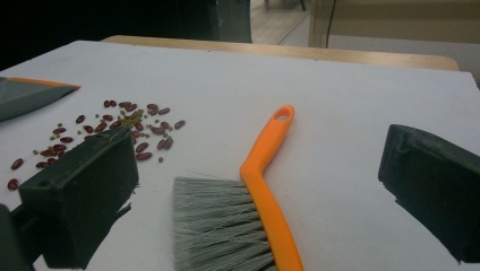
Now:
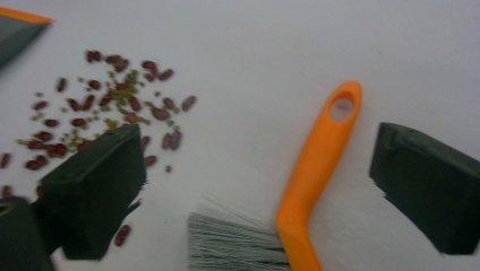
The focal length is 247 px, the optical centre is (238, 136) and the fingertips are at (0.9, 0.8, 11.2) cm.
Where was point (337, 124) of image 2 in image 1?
[279, 120]
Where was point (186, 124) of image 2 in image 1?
[177, 135]
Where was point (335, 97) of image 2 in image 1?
[278, 112]
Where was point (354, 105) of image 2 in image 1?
[290, 114]
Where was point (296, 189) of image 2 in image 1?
[254, 153]
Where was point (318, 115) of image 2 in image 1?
[268, 121]
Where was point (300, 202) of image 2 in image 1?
[257, 161]
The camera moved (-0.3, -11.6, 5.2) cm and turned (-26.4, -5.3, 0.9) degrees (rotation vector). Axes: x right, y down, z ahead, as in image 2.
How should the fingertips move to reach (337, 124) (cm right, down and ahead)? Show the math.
Same point in image 1: (279, 120)
Lens distortion: small
Corrected for the turn = (279, 120) rotated by (26.4, 5.3, -0.9) degrees = (310, -10)
Disparity in y = -10 − 124 = -134 px
Pixels from centre = -10 − 136 = -146 px
Depth = (focal length × move down − pixels from centre × move ahead) ÷ disparity = (247 × (-11.6) − (-146) × 5.2) ÷ (-134) = (-2865.2 − (-759.2)) ÷ (-134) = -2106 ÷ (-134) = 15.7 cm
Right of the camera = (x − centre x) × depth ÷ focal length = (337 − 238) × 15.7 ÷ 247 = 6.3 cm
Down from the camera = (y − centre y) × depth ÷ focal length = (124 − 136) × 15.7 ÷ 247 = -0.8 cm
Offset = (right, down, depth) − fingertips = (6.3, -0.8, 15.7) − (0.9, 0.8, 11.2) = (5.4, -1.6, 4.5) cm
Between the fingers? no
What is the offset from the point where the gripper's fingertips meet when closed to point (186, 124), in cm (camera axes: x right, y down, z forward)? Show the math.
Same point in image 1: (177, 135)
Lens distortion: small
Corrected for the turn = (177, 135) rotated by (26.4, 5.3, -0.9) degrees = (195, 14)
Disparity in y = 14 − 124 = -110 px
Pixels from centre = 14 − 136 = -122 px
Depth = (focal length × move down − pixels from centre × move ahead) ÷ disparity = (247 × (-11.6) − (-122) × 5.2) ÷ (-110) = (-2865.2 − (-634.4)) ÷ (-110) = -2230.8 ÷ (-110) = 20.3 cm
Right of the camera = (x − centre x) × depth ÷ focal length = (186 − 238) × 20.3 ÷ 247 = -4.3 cm
Down from the camera = (y − centre y) × depth ÷ focal length = (124 − 136) × 20.3 ÷ 247 = -1.0 cm
Offset = (right, down, depth) − fingertips = (-4.3, -1.0, 20.3) − (0.9, 0.8, 11.2) = (-5.2, -1.8, 9.1) cm
Between the fingers? no
